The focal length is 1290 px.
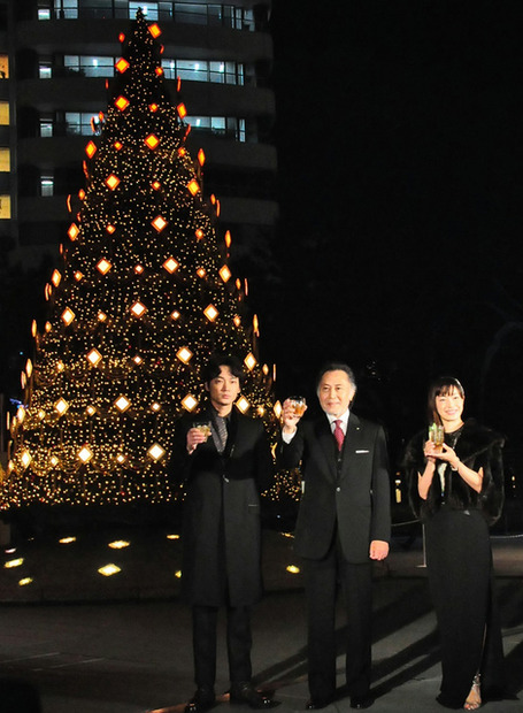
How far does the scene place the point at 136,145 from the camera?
16.1 m

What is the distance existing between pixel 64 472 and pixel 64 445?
31 centimetres

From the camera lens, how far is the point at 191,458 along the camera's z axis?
7.59 metres

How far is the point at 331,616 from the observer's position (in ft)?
24.1

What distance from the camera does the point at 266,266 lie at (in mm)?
39688

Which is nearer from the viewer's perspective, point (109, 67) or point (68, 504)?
point (68, 504)

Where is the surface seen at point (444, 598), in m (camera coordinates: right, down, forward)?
(1.02, 1.36, 7.22)

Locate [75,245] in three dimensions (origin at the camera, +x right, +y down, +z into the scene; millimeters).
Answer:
(-2294, -1366, 15867)

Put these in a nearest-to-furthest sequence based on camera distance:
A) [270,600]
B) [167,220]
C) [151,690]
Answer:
[151,690] → [270,600] → [167,220]

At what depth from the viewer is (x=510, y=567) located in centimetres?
1686

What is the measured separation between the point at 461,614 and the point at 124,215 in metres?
9.59

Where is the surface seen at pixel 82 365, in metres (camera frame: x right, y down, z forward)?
(-2.14, 0.10, 15.41)

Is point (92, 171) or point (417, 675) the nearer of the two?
point (417, 675)

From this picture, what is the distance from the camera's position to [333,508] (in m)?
7.36

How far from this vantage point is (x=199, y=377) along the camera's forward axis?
15.5m

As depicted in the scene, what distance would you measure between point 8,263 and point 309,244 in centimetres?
1675

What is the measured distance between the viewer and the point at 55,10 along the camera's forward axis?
6625cm

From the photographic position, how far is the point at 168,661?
964cm

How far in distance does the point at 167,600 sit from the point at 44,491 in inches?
94.6

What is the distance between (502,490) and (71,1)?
63131 millimetres

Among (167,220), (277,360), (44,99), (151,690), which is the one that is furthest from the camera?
(44,99)

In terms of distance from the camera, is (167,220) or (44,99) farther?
(44,99)

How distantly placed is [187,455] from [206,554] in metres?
0.59
